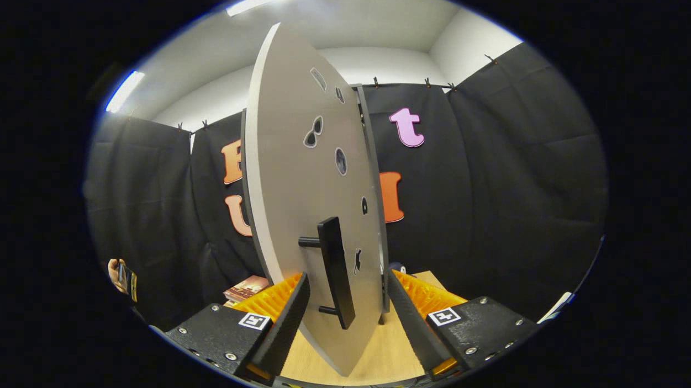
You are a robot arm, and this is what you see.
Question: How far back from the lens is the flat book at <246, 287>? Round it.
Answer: around 62 centimetres

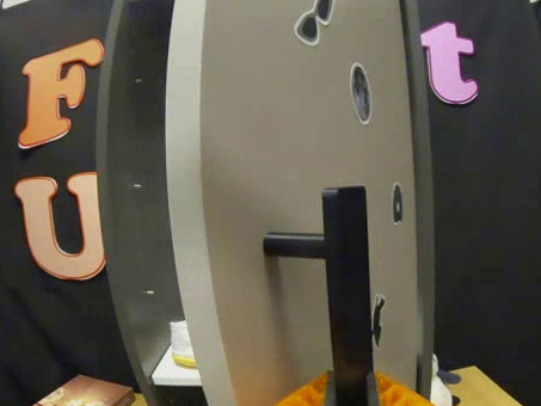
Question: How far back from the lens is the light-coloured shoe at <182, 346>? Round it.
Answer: around 45 centimetres

